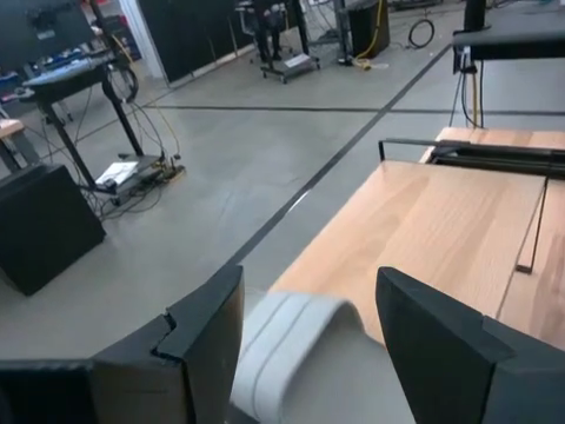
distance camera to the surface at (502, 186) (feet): 1.4
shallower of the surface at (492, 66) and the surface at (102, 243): surface at (102, 243)
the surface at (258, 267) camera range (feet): 6.4
